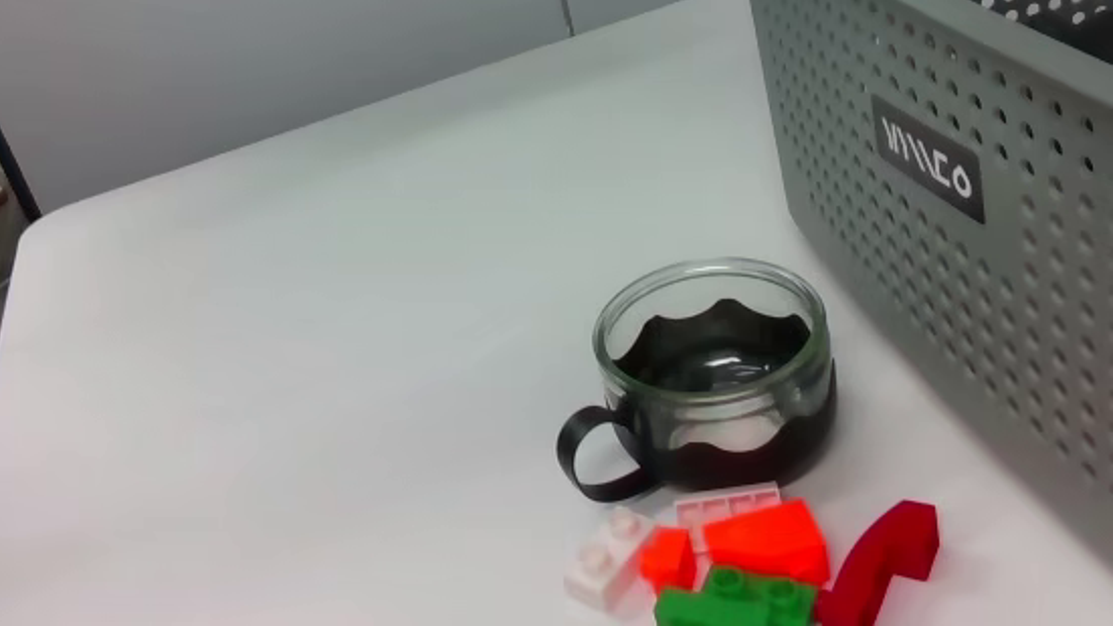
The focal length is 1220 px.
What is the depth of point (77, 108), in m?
0.84
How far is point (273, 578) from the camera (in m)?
0.41
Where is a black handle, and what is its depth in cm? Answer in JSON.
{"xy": [590, 419], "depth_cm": 38.7}
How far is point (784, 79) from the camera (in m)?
0.45
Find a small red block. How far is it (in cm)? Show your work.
Pixel: (665, 566)
Edge pixels: (641, 562), (695, 562)
Size in the image = 695 - 641 = 54 px
Physical size: about 1.6 cm
Distance = focal length * physical size / size in the image = 1220 * 1.6 / 54 = 36.1 cm
